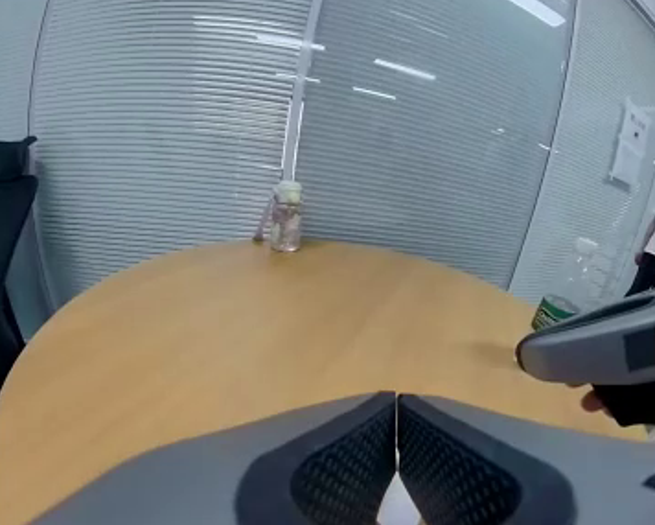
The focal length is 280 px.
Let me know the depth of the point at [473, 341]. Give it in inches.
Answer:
about 16.6in
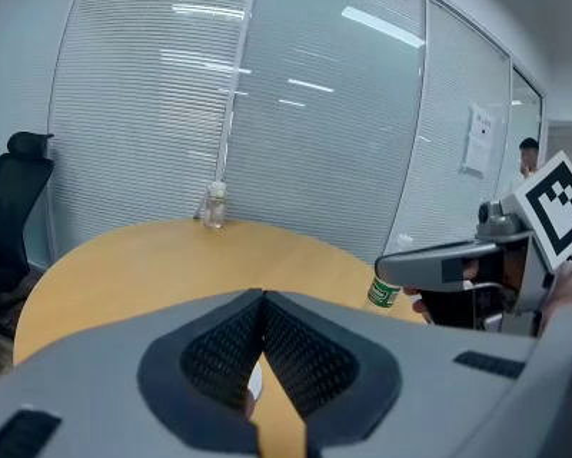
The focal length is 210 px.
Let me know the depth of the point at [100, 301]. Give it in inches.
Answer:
about 13.4in
